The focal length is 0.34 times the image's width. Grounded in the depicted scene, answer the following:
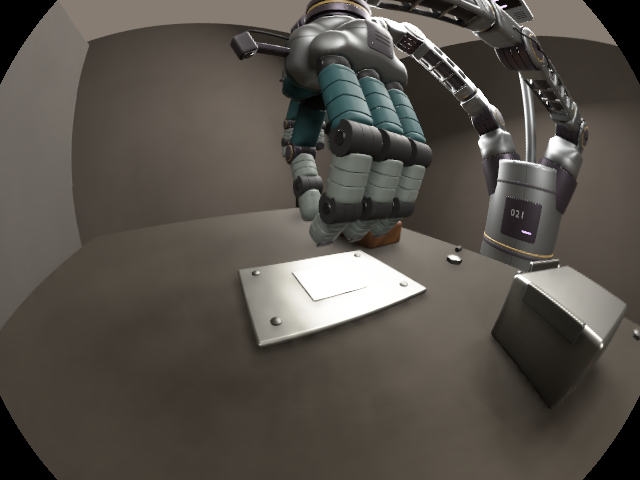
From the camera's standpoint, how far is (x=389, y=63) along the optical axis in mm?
147

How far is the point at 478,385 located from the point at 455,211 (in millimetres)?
2345

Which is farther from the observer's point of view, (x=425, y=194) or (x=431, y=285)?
(x=425, y=194)

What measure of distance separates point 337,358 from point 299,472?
4.01 inches

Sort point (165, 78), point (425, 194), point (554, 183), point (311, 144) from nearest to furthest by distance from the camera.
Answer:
point (311, 144)
point (554, 183)
point (165, 78)
point (425, 194)

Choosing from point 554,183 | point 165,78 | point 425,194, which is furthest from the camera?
point 425,194

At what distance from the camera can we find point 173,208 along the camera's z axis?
1655 mm

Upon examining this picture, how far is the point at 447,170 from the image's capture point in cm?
197.9

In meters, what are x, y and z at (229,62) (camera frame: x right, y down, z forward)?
(-0.886, -1.737, 1.457)

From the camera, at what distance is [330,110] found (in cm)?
13.7

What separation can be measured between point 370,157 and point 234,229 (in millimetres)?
471

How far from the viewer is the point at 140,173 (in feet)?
4.550

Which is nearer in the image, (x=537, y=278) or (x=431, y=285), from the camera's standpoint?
(x=537, y=278)

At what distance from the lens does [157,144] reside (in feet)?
4.589

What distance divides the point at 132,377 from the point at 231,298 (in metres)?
0.153

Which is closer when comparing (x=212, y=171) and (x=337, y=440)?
(x=337, y=440)

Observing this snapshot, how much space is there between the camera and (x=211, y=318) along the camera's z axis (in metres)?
0.201

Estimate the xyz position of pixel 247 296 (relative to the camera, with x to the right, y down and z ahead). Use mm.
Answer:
(-85, 66, 235)

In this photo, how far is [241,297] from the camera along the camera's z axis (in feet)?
0.804

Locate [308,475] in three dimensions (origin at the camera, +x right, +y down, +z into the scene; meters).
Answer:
(-0.006, 0.132, 0.067)

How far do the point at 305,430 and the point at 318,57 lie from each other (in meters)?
0.279

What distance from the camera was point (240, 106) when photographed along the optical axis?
169.0cm

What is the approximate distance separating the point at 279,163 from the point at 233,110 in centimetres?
73.3
